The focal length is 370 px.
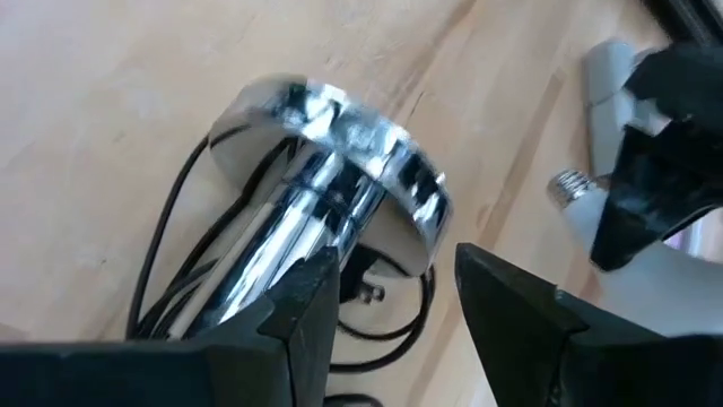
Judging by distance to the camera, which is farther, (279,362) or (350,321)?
(350,321)

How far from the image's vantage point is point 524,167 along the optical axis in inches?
10.77

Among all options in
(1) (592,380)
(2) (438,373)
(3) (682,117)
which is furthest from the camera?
(2) (438,373)

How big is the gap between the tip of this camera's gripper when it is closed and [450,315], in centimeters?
13.9

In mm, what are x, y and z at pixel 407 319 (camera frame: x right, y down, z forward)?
(27, 69, 217)

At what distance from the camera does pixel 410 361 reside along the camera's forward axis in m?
0.21

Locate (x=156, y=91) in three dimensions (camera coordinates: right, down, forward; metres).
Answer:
(-0.096, -0.053, 0.170)

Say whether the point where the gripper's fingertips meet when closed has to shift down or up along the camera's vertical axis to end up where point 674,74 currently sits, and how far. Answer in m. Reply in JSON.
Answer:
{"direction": "up", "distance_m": 0.065}

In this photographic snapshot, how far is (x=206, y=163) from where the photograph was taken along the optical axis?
177 millimetres

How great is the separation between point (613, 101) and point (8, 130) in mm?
381

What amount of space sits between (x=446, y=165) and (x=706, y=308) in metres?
0.15

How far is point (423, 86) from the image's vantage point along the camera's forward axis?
0.785ft

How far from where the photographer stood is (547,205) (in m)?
0.28

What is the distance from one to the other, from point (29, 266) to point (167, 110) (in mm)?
85

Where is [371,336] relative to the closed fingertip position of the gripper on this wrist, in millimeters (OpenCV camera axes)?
(-6, 56, 97)

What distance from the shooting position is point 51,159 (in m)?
0.15

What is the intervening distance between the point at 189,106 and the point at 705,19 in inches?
20.54

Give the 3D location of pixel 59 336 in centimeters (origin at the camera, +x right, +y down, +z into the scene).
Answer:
(-12.2, 5.3, 14.6)

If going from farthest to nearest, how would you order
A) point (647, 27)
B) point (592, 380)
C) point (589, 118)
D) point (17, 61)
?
point (647, 27) > point (589, 118) > point (17, 61) > point (592, 380)

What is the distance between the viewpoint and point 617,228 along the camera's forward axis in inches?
7.51

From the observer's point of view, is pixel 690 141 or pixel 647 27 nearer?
pixel 690 141

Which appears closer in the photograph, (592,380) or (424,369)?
(592,380)

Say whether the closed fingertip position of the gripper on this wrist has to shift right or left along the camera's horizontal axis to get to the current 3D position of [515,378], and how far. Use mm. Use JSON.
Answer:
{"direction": "right", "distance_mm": 21}

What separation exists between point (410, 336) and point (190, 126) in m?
0.17

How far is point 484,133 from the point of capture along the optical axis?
10.19 inches

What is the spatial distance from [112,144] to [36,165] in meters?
0.03

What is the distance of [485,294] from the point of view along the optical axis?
87 mm
